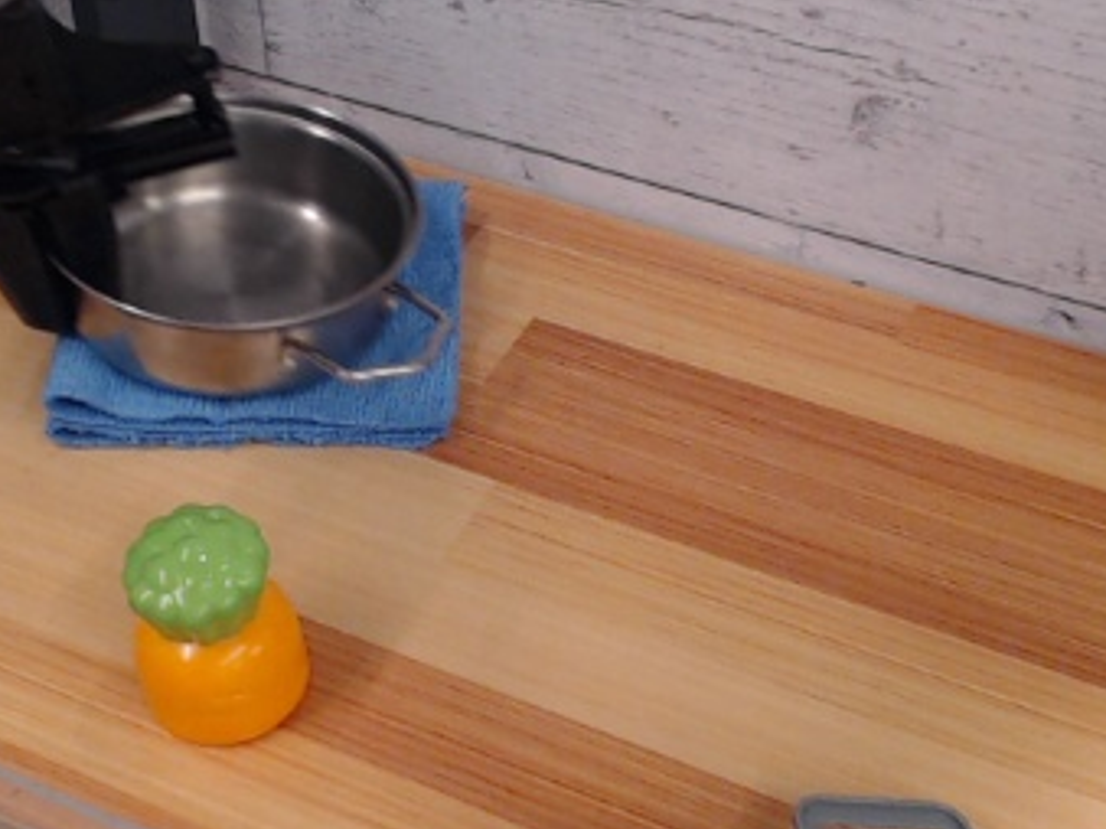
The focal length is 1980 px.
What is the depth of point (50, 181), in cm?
48.7
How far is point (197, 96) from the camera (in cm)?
48.2
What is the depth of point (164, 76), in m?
0.47
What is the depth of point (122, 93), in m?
0.47
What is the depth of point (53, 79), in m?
0.46
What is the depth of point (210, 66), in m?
0.47
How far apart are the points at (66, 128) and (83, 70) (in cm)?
1.8
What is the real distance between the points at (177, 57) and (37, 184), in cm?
4.7
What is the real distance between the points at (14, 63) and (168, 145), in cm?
5.1
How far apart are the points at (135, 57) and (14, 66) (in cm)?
3.7
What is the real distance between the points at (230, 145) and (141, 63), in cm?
3.1
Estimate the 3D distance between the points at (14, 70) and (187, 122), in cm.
5.2
